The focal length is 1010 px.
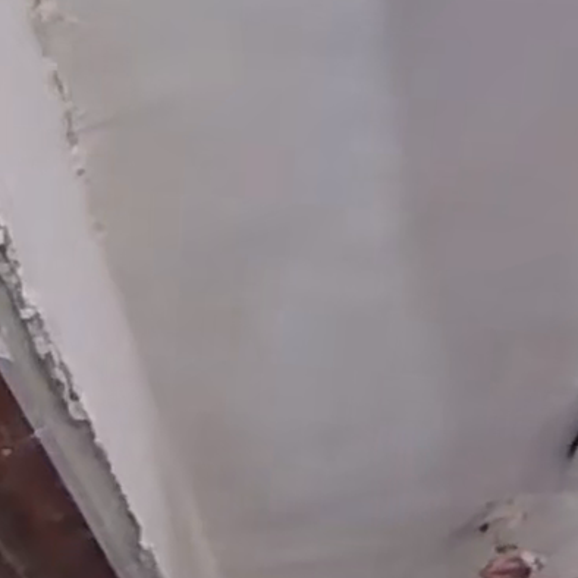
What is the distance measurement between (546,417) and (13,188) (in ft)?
1.403

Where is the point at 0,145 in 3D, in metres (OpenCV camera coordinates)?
(-0.113, -0.054, 0.412)

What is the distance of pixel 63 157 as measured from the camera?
1.425ft

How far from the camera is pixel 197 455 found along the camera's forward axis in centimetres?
66.6

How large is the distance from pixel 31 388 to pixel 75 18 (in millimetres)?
137

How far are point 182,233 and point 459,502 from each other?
401mm

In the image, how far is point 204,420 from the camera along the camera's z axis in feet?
2.059

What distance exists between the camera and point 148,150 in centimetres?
44.7

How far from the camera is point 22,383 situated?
349mm

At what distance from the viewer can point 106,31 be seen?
0.397 m

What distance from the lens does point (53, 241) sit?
0.467 metres

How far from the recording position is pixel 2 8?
36.8 centimetres

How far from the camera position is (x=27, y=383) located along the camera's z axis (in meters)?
0.352

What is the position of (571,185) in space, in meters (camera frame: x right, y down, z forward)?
(0.138, -0.049, 0.502)

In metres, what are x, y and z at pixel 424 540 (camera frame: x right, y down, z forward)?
(0.114, 0.211, 0.823)
